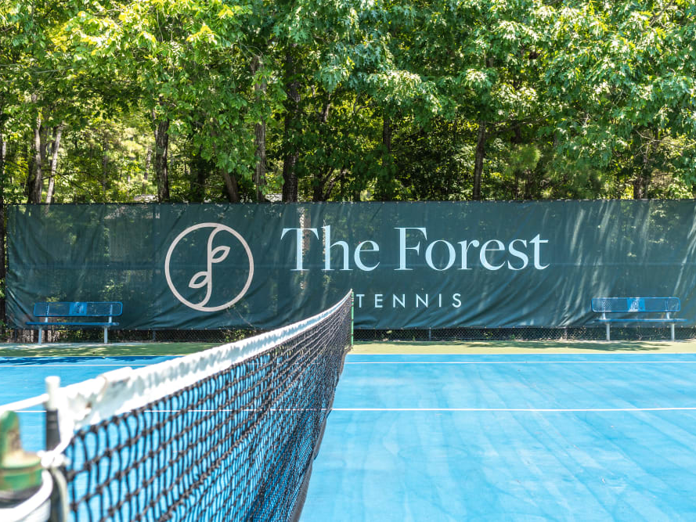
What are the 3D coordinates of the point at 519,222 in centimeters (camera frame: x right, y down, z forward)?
(314, -70, 1320)

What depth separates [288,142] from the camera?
15319 millimetres

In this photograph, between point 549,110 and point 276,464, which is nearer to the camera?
point 276,464

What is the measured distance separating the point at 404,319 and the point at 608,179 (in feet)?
18.8

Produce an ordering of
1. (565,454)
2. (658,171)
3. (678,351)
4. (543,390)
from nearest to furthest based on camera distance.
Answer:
1. (565,454)
2. (543,390)
3. (678,351)
4. (658,171)

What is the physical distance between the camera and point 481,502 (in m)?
4.58

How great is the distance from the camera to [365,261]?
13.2 metres

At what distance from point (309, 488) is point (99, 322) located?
31.2 ft

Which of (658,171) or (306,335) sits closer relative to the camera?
(306,335)

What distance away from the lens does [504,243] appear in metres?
13.2

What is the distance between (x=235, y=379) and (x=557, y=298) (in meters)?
10.7

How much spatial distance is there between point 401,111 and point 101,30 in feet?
19.1

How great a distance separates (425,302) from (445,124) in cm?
643

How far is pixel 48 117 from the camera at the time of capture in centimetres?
1403

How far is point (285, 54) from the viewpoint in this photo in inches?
568

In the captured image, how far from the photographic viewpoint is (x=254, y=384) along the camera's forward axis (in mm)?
3553

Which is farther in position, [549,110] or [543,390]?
[549,110]

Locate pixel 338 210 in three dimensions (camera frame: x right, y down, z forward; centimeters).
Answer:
(-17, -94, 1330)

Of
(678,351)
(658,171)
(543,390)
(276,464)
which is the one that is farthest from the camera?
(658,171)

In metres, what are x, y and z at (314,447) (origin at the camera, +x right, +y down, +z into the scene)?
(-0.26, 1.43, 5.54)

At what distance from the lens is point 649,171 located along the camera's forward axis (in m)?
14.9

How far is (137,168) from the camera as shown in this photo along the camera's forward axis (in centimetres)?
2296

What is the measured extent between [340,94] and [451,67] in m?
3.15
